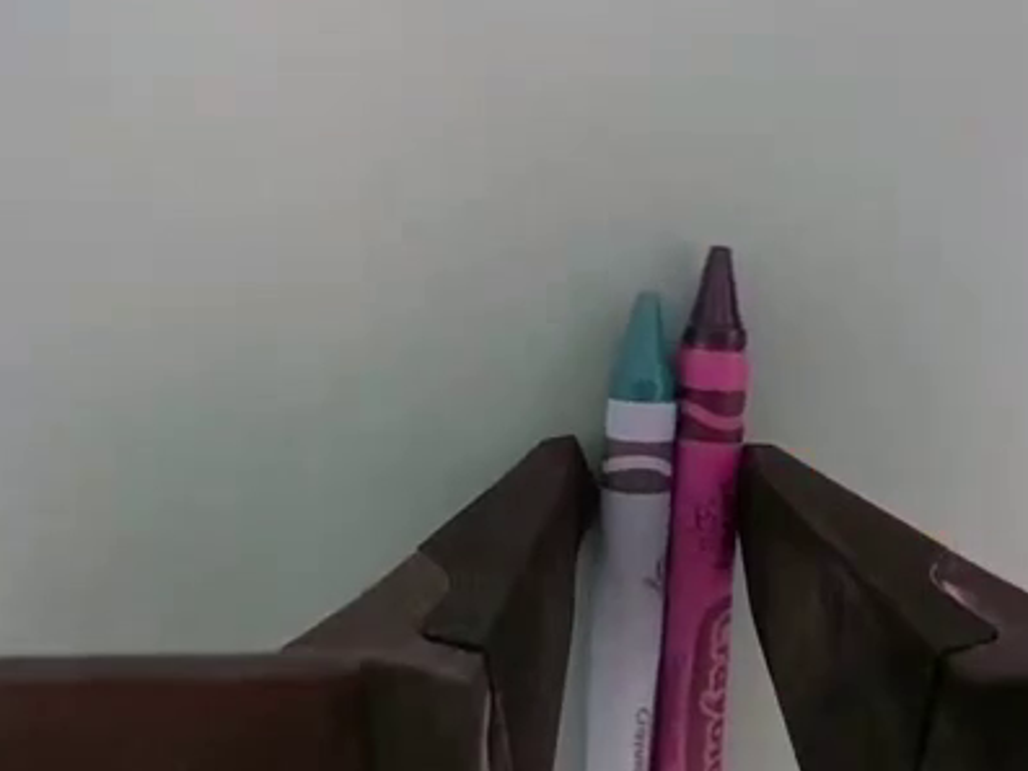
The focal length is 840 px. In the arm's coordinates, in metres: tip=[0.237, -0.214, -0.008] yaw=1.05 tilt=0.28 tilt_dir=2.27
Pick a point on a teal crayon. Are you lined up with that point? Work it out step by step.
Teal crayon: pixel (638, 518)
Spot straight below the gripper: (651, 487)
Offset right in the image ≈ -0.003 m
Offset up in the image ≈ -0.001 m
Image right, in the arm's axes = (cos(yaw), sin(yaw)) = (cos(1.05), sin(1.05)) = (0.498, 0.867)
Image up, in the arm's axes = (-sin(yaw), cos(yaw)) = (-0.867, 0.498)
Move = offset right × image right + offset up × image up = -0.003 × (0.498, 0.867) + (-0.001) × (-0.867, 0.498) = (-0.001, -0.003) m
Goal = tip + move = (0.237, -0.214) + (-0.001, -0.003) = (0.236, -0.217) m
Distance to move = √((-0.001)² + (-0.003)²) = 0.003 m
Lined up (within 0.02 m)? 0.003 < 0.02, so yes
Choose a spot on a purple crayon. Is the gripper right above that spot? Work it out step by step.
Purple crayon: pixel (697, 544)
Spot straight below the gripper: (651, 487)
Offset right in the image ≈ 0.004 m
Offset up in the image ≈ -0.005 m
Image right, in the arm's axes = (cos(yaw), sin(yaw)) = (cos(1.05), sin(1.05)) = (0.498, 0.867)
Image up, in the arm's axes = (-sin(yaw), cos(yaw)) = (-0.867, 0.498)
Move = offset right × image right + offset up × image up = 0.004 × (0.498, 0.867) + (-0.005) × (-0.867, 0.498) = (0.006, 0.001) m
Goal = tip + move = (0.237, -0.214) + (0.006, 0.001) = (0.243, -0.213) m
Distance to move = √(0.006² + 0.001²) = 0.006 m
Lined up (within 0.02 m)? 0.006 < 0.02, so yes
